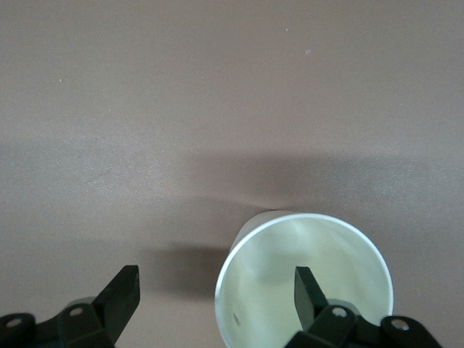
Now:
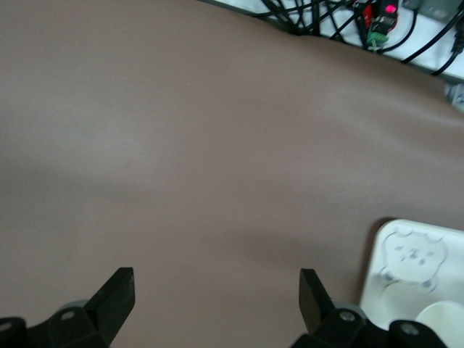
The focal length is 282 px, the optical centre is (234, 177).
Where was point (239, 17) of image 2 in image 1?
out of view
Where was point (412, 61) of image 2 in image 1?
out of view
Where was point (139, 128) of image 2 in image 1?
[232, 154]
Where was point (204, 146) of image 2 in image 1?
[358, 164]
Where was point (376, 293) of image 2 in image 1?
out of view
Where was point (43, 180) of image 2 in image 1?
[71, 286]
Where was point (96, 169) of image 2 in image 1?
[166, 246]
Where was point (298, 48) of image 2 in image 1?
out of view
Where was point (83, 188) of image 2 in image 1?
[147, 287]
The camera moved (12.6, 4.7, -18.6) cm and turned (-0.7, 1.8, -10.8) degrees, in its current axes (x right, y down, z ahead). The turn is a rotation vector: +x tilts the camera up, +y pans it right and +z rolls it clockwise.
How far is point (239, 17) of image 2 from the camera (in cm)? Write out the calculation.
Match in image 1: out of view, so can't triangulate
Estimated depth: about 39.2 cm
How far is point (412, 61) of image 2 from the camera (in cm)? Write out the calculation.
Match in image 1: out of view, so can't triangulate
Estimated depth: about 41.3 cm
